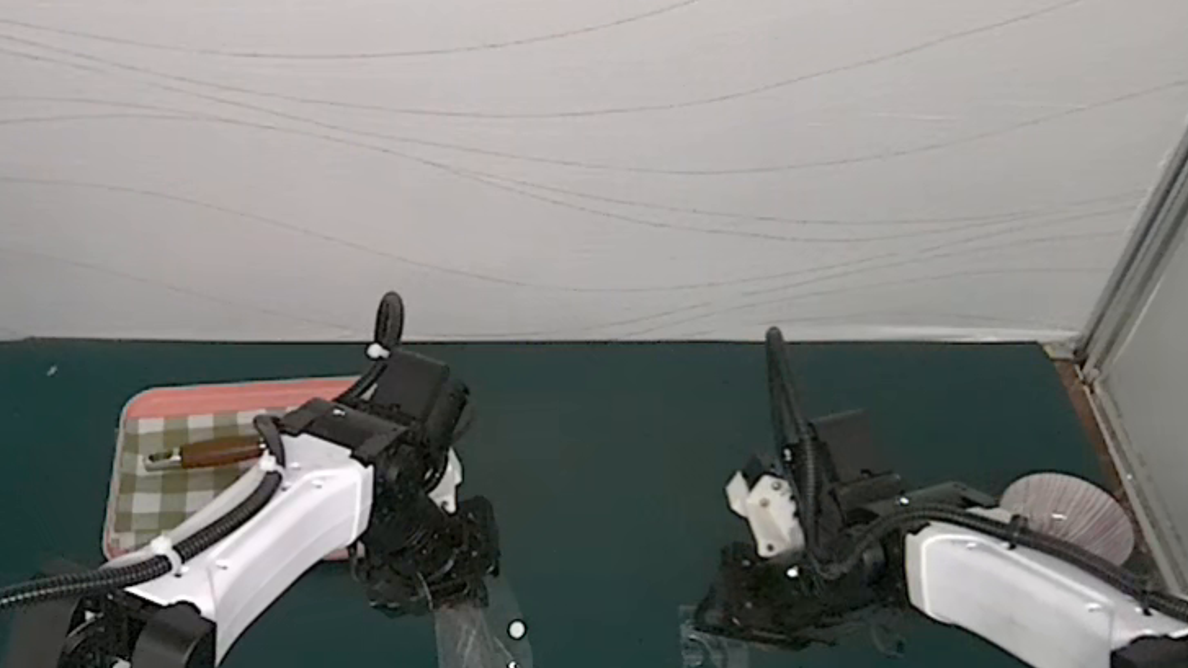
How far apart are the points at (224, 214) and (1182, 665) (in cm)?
87.9
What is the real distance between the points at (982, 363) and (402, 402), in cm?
74.6
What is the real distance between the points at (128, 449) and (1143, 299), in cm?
100.7
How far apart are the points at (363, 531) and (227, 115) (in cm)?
52.4
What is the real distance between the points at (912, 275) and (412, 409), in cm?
65.7
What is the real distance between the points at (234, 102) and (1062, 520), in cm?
83.0
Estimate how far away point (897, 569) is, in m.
0.707
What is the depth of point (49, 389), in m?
1.202
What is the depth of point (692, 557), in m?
0.875
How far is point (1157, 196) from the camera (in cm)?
112.3
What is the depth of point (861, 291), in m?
1.231
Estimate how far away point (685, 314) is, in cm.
123.8
